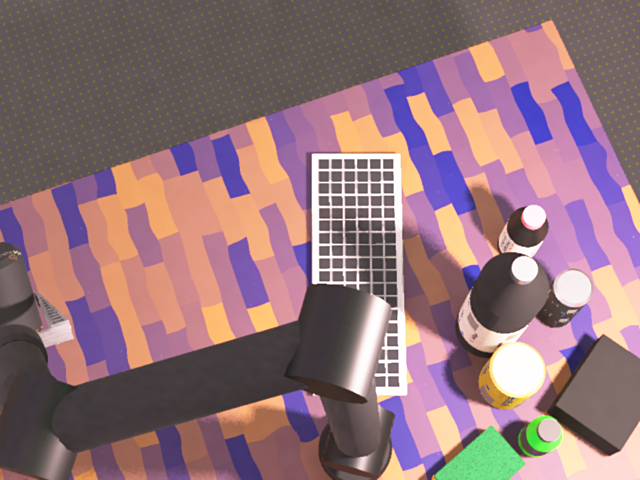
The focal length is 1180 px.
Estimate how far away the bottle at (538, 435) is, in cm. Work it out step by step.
True span ≈ 4.4 cm
Endpoints: (530, 422), (549, 451)
Span in the image = √((549 − 530)² + (451 − 422)²) = 35 px
Depth = focal length × true span ÷ span in the image = 1180 × 4.4 ÷ 35 = 148.3 cm
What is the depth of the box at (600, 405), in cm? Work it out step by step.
True span ≈ 13.1 cm
Endpoints: (581, 435), (634, 355)
Span in the image = √((634 − 581)² + (435 − 355)²) = 96 px
Depth = focal length × true span ÷ span in the image = 1180 × 13.1 ÷ 96 = 161.0 cm
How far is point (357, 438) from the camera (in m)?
1.329
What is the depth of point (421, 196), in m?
1.742
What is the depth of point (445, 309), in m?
1.692
